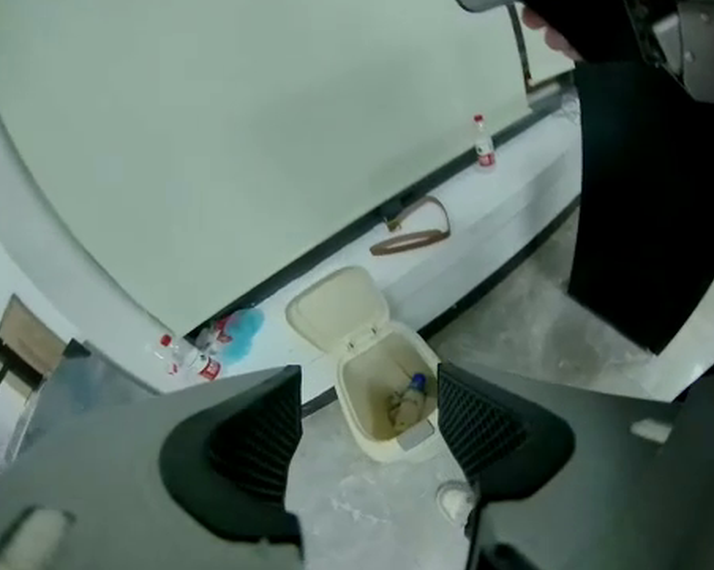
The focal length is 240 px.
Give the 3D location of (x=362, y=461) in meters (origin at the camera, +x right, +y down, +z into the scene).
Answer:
(0.015, 0.621, 0.754)

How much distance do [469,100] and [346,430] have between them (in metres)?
1.29

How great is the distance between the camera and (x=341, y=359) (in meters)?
0.57

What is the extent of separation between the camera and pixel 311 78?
47.4 centimetres

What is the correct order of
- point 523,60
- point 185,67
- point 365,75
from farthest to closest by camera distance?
point 523,60, point 365,75, point 185,67

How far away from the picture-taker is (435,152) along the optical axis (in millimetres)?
720

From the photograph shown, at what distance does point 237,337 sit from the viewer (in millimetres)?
771

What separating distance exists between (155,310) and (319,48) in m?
0.93

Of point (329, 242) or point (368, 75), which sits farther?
point (329, 242)

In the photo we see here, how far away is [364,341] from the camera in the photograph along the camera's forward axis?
22.76 inches

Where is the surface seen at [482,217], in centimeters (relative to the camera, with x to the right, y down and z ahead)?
(39.3, -20.5, 66.8)

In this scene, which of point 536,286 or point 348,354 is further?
point 536,286

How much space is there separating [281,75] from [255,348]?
0.79m

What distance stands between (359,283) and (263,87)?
538mm

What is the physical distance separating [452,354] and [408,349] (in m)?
0.34

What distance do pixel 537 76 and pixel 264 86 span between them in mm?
1175

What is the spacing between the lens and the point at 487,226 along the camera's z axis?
69.8cm

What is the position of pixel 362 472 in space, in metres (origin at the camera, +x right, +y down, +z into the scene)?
(0.015, 0.649, 0.728)

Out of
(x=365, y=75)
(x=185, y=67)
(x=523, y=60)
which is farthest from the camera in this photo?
(x=523, y=60)

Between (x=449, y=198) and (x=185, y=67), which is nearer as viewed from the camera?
(x=185, y=67)

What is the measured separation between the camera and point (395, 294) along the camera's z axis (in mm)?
708

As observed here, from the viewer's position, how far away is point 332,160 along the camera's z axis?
62.5 cm

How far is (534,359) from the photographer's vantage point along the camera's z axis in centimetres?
67.8
